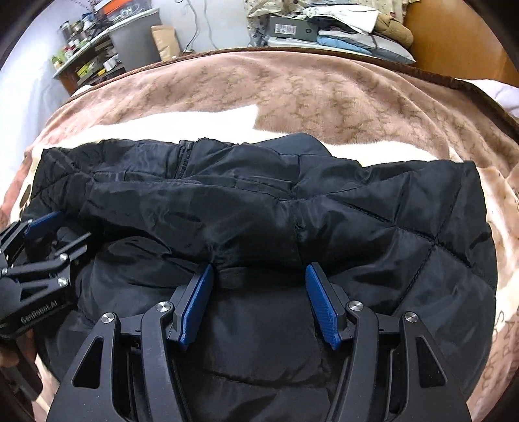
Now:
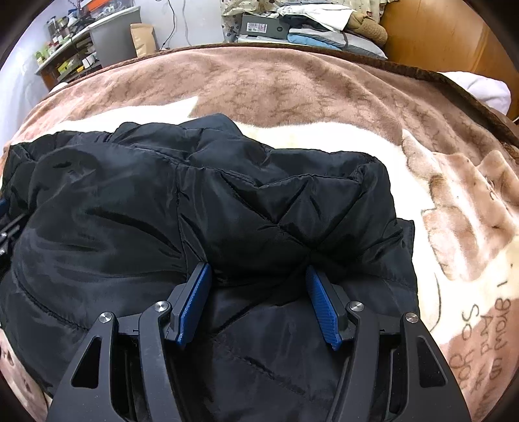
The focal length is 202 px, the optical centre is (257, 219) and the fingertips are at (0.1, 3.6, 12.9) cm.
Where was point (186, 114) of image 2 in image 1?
[250, 126]
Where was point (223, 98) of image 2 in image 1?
[286, 110]
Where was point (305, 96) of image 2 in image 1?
[365, 111]
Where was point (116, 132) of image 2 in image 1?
[195, 150]
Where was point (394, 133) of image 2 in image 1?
[443, 152]
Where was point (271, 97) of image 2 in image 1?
[334, 110]
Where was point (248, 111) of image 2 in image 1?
[315, 125]
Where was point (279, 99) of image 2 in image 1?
[342, 113]
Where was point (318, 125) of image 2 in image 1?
[382, 144]
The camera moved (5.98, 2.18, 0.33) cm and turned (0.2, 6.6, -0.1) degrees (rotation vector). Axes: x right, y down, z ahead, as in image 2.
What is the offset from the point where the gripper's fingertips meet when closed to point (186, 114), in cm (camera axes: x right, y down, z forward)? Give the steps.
Same point in image 1: (250, 126)
Lens distortion: too large to triangulate
Depth by eye ≈ 23.8 cm
Right of the camera ≈ -9.9 cm
Down from the camera ≈ -14.4 cm
Offset = (right, down, depth) - fingertips = (-9.9, -14.4, 23.8) - (0.1, 3.6, 12.9) = (-10.0, -18.0, 10.9) cm
Would closing now pinch that exact spot? no
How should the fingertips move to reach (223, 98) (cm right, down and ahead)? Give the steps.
Same point in image 1: (286, 110)
Lens distortion: too large to triangulate
Depth by eye ≈ 25.1 cm
Right of the camera ≈ -5.1 cm
Down from the camera ≈ -17.5 cm
Offset = (right, down, depth) - fingertips = (-5.1, -17.5, 25.1) - (0.1, 3.6, 12.9) = (-5.2, -21.1, 12.2) cm
Would closing now pinch that exact spot? no
